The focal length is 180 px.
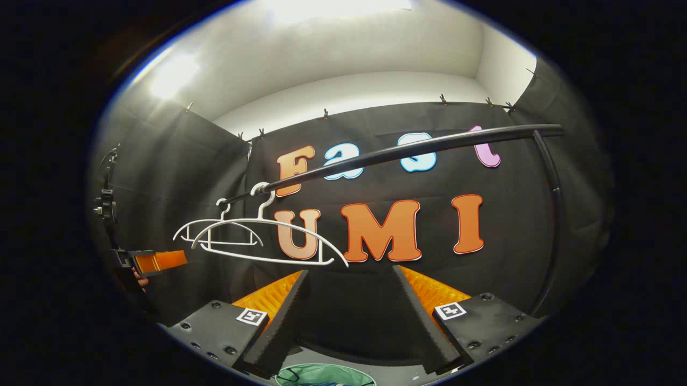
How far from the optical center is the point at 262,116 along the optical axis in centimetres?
142.8

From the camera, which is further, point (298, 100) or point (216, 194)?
point (298, 100)

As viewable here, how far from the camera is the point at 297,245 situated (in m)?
0.86

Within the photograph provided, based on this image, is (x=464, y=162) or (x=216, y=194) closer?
(x=464, y=162)

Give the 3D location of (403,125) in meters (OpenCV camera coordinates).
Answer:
(0.333, -0.432, 0.852)

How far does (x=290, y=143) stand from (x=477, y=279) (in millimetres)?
1357

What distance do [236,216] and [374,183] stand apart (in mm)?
875

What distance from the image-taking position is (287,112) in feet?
4.44

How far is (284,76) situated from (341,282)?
7.174ft

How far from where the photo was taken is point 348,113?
100.6 cm

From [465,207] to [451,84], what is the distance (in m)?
1.59

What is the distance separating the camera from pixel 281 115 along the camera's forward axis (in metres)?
1.36

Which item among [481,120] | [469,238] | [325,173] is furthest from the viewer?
[481,120]

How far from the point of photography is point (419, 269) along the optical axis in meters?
0.61

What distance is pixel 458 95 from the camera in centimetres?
109.7

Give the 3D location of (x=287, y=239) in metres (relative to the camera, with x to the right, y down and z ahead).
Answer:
(-0.309, 0.288, 0.884)

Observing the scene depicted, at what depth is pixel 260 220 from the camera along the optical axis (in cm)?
33.4
